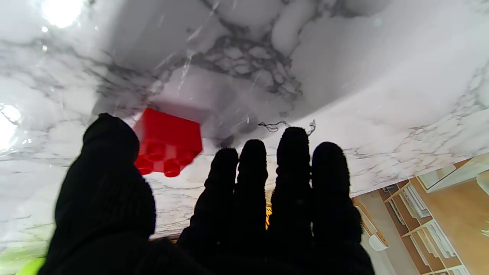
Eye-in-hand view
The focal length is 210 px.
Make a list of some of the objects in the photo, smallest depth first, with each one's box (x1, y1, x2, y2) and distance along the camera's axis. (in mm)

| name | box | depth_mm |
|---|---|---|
| red toy building block | [134, 108, 202, 177] | 101 |
| black thread | [258, 120, 316, 136] | 146 |
| wooden shelf unit | [378, 178, 463, 275] | 619 |

